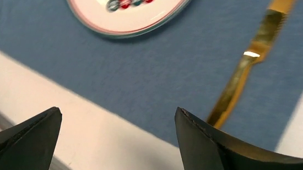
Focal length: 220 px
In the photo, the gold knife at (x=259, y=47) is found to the right of the gripper.
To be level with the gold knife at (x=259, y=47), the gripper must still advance 91 millimeters.
